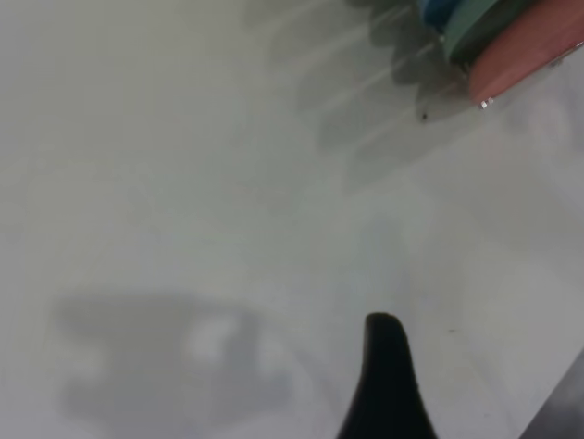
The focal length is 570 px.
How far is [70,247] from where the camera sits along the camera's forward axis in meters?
0.415

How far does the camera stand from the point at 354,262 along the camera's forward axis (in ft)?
1.508

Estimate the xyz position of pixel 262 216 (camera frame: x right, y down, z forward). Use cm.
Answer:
(-2.3, -0.3, 44.9)

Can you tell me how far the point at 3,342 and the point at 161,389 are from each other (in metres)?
0.113

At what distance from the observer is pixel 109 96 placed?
435 millimetres

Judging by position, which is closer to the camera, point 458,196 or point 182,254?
point 182,254

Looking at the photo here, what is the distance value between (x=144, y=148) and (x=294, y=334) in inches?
7.25

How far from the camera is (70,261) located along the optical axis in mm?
414

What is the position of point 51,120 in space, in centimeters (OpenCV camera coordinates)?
(-17.7, -7.3, 42.4)

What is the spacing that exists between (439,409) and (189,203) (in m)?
0.259

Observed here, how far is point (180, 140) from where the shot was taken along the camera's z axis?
44.3 cm

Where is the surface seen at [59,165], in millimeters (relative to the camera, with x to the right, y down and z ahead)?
(-170, -40, 421)

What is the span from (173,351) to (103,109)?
189 mm

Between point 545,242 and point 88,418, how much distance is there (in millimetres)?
398

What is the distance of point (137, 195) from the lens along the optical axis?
1.411 ft

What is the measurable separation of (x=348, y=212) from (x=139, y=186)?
16.6 centimetres

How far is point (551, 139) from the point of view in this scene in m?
0.517

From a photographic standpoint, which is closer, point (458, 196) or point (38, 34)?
point (38, 34)

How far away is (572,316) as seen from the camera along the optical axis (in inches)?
19.54

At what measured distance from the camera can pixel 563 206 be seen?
510mm

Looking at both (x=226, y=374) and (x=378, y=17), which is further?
(x=378, y=17)
